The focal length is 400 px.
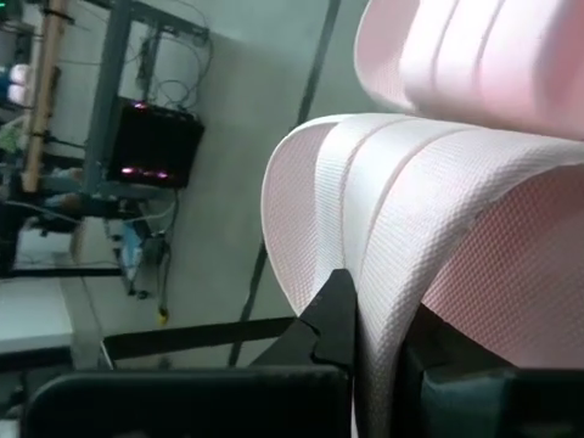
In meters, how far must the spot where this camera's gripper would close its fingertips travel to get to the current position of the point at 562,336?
0.066

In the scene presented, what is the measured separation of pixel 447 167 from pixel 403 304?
0.030 m

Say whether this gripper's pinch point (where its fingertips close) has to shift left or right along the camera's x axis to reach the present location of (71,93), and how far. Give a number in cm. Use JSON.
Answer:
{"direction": "left", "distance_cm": 120.4}

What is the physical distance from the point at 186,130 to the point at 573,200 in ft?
7.482

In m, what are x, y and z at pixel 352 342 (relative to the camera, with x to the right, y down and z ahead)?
(0.010, 0.021, 0.065)

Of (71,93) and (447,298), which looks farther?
(71,93)

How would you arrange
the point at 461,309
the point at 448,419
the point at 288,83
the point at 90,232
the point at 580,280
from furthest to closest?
the point at 90,232
the point at 288,83
the point at 461,309
the point at 580,280
the point at 448,419

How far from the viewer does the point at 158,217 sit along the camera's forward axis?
2.567 metres

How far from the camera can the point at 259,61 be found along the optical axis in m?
1.821

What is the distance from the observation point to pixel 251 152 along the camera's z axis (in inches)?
71.51

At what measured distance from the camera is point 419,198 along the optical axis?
0.078 m

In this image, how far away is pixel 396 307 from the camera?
6.8 centimetres

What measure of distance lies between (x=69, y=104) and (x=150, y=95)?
17.27 inches

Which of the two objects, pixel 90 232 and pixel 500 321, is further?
pixel 90 232

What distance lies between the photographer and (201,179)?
7.204 feet

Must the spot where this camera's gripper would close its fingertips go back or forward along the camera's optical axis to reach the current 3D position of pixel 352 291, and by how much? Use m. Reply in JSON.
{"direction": "back", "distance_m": 0.019}

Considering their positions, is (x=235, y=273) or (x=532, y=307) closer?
(x=532, y=307)

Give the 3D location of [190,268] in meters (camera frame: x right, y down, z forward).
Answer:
(-0.547, 0.270, 2.213)

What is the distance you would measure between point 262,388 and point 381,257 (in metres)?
0.049

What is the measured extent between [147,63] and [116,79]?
47.2cm

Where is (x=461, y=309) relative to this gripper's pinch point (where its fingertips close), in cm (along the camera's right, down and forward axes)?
(3.7, 1.1, 2.1)

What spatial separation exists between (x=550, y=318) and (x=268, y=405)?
116 mm

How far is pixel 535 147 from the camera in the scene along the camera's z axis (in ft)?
0.234

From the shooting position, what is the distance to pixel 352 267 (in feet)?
0.330

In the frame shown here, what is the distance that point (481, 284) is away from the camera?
12.5cm

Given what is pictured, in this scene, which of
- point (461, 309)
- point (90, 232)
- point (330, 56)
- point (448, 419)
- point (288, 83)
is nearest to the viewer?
point (448, 419)

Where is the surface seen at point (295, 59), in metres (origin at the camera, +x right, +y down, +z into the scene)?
(0.016, -0.650, 1.609)
